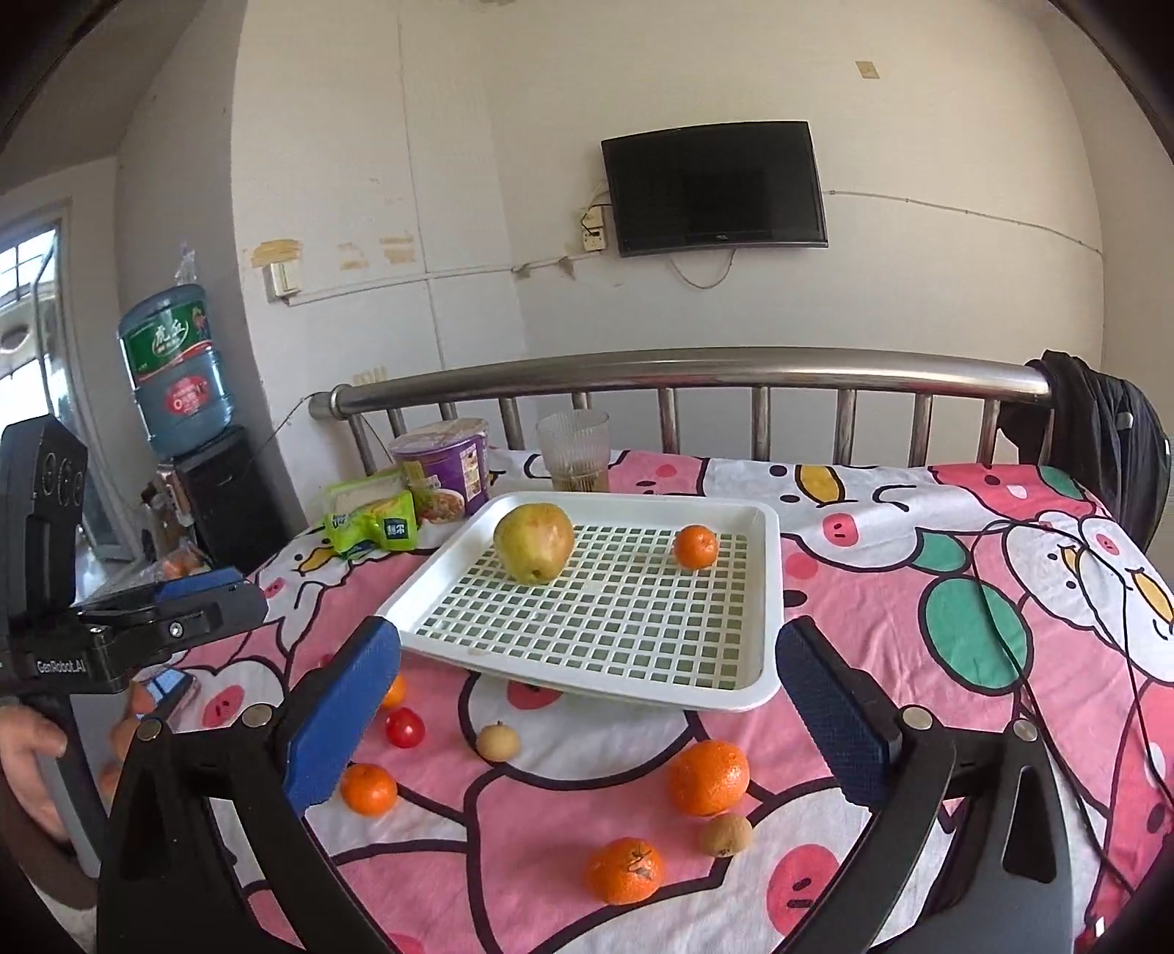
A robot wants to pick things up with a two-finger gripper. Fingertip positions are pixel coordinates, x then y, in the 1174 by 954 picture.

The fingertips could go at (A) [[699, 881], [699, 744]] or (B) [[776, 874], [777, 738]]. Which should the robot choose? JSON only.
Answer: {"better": "A", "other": "misses"}

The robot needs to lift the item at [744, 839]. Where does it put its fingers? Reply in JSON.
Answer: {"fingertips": [[653, 807], [762, 786]]}

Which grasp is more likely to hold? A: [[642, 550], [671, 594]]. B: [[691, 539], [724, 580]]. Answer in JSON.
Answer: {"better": "B", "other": "misses"}

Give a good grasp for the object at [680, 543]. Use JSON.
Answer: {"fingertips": [[662, 564], [729, 555]]}

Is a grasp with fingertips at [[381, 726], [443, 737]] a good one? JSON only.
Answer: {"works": true}

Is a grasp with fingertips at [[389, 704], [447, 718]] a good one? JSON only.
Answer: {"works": false, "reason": "slips"}

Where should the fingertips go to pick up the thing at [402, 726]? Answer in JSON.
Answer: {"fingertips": [[381, 752], [437, 718]]}

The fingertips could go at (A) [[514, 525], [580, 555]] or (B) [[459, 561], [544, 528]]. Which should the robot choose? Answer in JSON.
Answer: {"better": "A", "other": "finger_hits_object"}

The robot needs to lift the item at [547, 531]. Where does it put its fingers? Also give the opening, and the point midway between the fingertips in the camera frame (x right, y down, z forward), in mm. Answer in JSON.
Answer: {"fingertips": [[489, 555], [575, 523]], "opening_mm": 85, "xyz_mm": [-45, 44, 402]}

